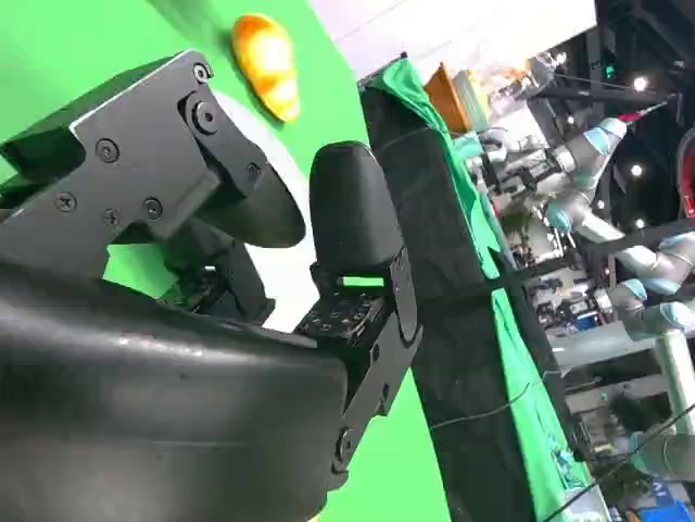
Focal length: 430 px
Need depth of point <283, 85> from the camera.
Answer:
39.2 cm.
